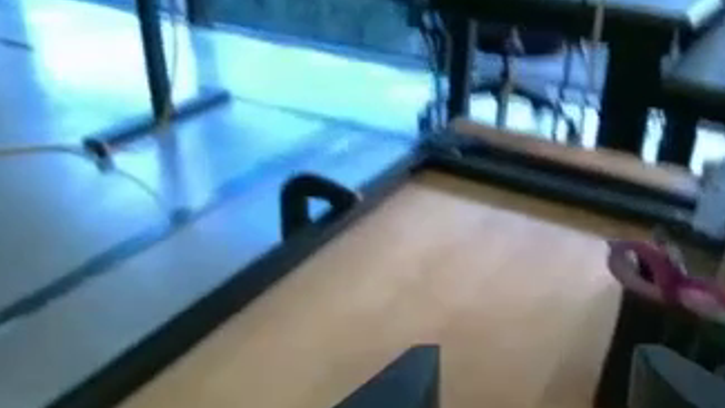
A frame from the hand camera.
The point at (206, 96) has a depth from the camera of 3303 millimetres.
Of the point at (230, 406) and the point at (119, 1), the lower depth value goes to the point at (230, 406).
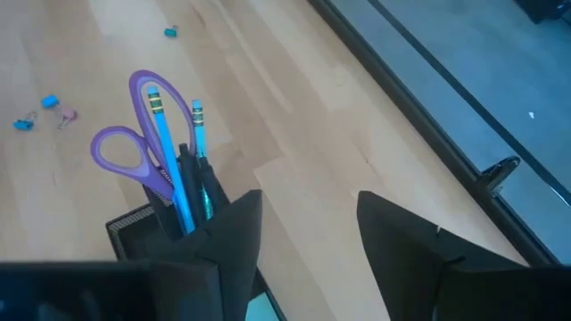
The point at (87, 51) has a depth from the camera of 392 millimetres.
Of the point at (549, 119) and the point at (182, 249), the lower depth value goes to the point at (182, 249).
